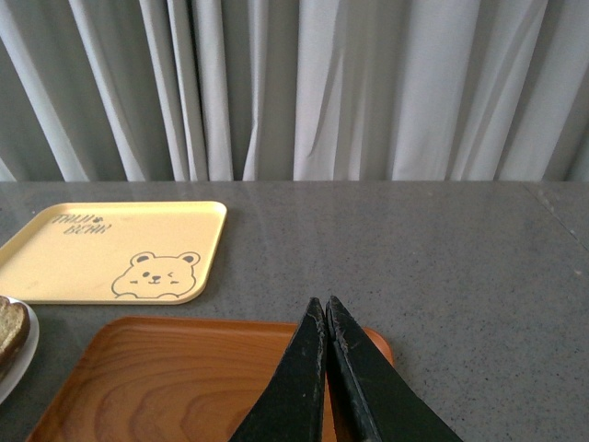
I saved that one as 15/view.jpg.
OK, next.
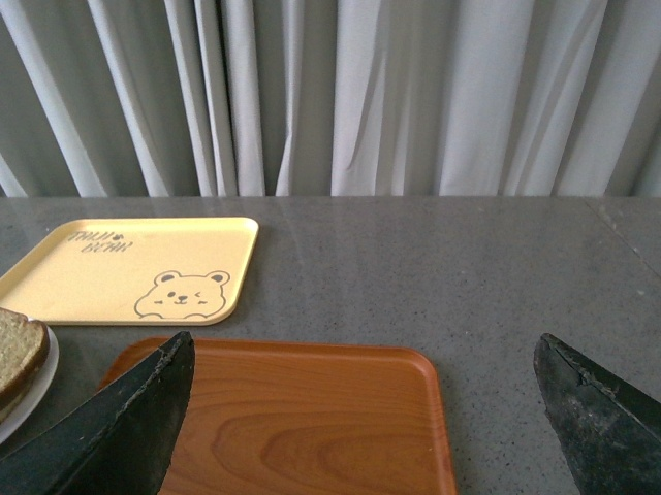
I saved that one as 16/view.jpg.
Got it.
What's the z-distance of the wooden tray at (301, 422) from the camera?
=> Approximately 346 mm.
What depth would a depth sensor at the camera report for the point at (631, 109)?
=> Approximately 576 mm.
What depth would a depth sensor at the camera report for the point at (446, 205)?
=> Approximately 670 mm.
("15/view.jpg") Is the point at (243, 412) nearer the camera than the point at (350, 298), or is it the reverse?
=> The point at (243, 412).
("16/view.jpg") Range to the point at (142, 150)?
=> Approximately 665 mm.
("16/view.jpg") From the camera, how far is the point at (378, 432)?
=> Approximately 336 mm.
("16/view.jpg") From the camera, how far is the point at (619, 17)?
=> Approximately 526 mm.
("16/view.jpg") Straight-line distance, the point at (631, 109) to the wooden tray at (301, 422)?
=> Approximately 613 mm.
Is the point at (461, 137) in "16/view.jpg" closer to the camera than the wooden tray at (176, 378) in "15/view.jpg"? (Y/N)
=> N.
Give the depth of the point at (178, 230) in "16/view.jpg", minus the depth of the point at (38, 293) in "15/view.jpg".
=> 169 mm.
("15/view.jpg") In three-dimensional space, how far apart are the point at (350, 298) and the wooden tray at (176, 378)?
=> Approximately 207 mm.
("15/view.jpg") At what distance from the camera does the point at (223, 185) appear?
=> Approximately 681 mm.
